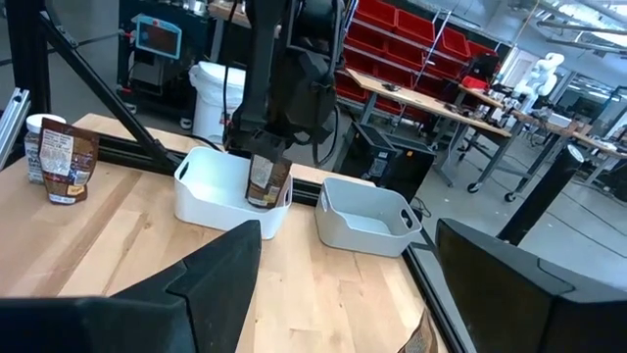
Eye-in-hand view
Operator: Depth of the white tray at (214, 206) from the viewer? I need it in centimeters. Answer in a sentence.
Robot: The white tray at (214, 206) appears at a camera distance of 49.6 cm.
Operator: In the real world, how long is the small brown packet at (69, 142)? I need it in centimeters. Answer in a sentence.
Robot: The longest measurement of the small brown packet at (69, 142) is around 12.1 cm.
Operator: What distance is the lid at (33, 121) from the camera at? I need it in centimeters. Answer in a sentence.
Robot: Measured from the camera, the lid at (33, 121) is 46.0 cm away.
